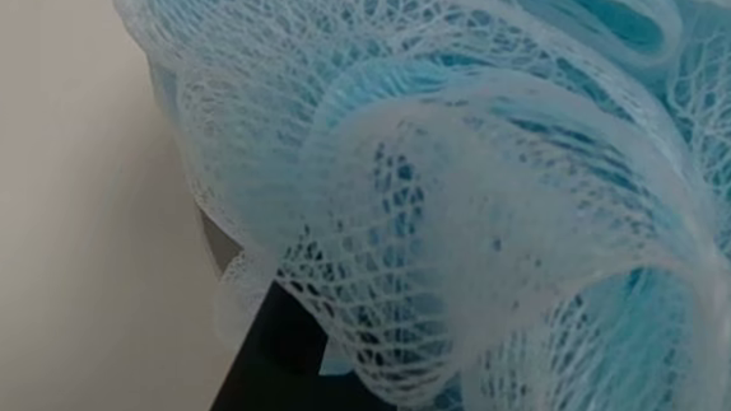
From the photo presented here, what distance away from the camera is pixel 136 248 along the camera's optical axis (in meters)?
0.288

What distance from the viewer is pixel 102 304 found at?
28.8cm

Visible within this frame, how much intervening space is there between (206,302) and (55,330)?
0.180 ft

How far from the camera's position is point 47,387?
0.288m

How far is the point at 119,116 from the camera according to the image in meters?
0.299

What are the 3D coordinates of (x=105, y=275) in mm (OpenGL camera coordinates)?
(-87, -23, -290)

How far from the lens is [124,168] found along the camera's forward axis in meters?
0.295

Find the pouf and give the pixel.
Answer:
[550, 41]

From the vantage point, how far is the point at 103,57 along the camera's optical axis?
0.998 feet

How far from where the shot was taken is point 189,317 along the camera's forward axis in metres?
0.280

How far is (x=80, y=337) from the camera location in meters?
0.288

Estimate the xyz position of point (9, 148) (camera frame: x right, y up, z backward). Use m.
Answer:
(-0.128, 0.021, -0.308)
